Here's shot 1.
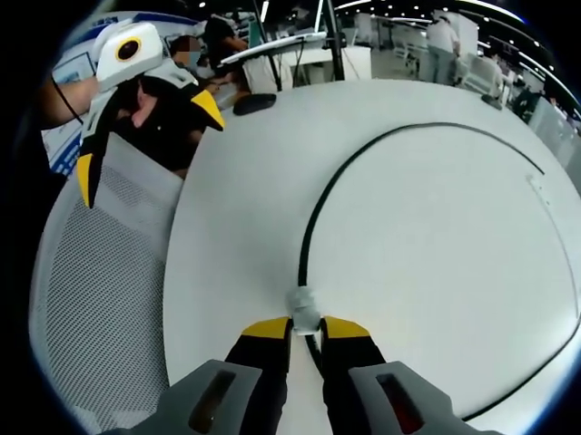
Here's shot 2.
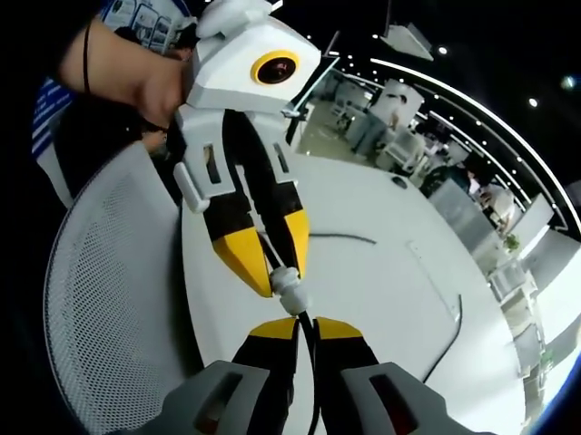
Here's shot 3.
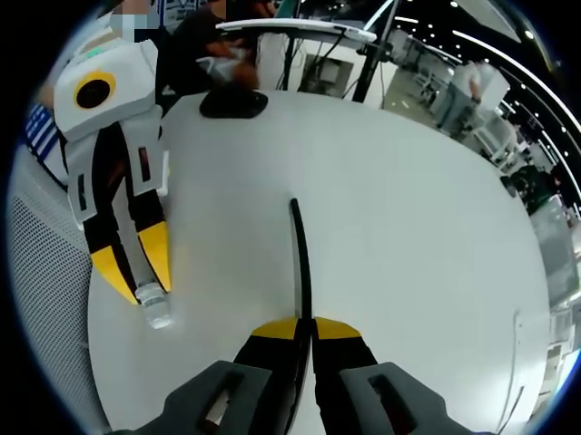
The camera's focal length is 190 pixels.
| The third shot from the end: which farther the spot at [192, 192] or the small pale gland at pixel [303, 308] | spot at [192, 192] |
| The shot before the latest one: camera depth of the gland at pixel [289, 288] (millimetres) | 113 |
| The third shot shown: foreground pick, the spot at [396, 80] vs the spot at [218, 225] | spot at [218, 225] |
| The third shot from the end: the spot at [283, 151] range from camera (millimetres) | 243 |
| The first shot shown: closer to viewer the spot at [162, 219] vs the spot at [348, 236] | spot at [348, 236] |
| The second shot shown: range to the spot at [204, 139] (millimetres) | 96 |
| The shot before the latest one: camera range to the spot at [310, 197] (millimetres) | 503 |
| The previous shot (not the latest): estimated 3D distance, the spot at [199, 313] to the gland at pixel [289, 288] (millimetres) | 186 |
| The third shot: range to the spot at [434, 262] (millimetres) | 161 |
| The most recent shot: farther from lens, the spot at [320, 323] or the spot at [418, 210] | spot at [418, 210] |
